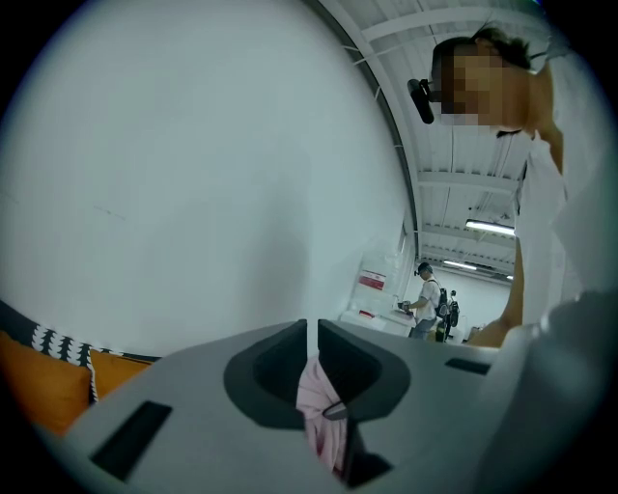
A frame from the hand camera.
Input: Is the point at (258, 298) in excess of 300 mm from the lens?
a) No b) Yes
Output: b) Yes
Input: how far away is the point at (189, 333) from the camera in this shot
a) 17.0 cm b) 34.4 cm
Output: b) 34.4 cm
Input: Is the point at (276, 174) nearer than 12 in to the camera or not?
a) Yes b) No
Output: b) No
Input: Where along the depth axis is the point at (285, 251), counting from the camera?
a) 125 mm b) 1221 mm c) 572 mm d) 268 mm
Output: c) 572 mm
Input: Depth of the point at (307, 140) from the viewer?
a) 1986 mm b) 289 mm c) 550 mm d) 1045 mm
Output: c) 550 mm
